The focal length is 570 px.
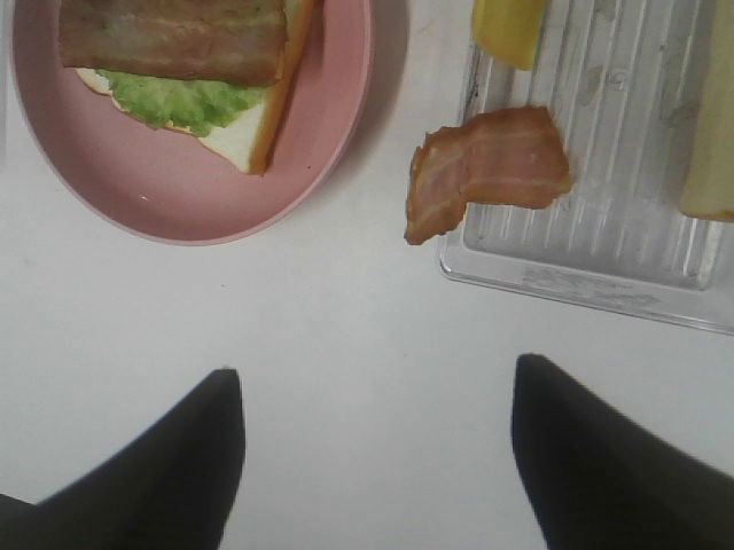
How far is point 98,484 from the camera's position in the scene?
0.251ft

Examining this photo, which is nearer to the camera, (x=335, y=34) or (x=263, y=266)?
(x=335, y=34)

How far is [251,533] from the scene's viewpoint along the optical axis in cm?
35.7

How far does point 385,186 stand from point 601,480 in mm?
238

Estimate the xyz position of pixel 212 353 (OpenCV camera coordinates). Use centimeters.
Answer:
(-9.3, 6.0, 34.7)

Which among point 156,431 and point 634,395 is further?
point 634,395

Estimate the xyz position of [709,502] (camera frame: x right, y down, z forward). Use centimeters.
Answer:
(4.0, 2.9, 6.8)

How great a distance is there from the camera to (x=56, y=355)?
0.377m

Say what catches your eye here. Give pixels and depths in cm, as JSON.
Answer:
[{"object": "bacon", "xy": [487, 166], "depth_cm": 28.4}, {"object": "sandwich", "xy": [188, 59], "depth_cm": 29.4}, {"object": "cheese", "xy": [512, 30], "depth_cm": 26.2}]

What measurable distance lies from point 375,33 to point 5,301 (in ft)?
0.968

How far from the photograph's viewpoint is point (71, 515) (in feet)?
0.227

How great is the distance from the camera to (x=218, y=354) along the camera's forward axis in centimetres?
34.6

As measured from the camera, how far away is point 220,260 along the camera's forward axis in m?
0.338

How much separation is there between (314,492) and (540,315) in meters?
0.169

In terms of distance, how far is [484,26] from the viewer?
0.785ft

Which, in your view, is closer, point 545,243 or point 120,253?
point 545,243

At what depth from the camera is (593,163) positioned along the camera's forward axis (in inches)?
11.07

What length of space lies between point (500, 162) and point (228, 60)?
144mm
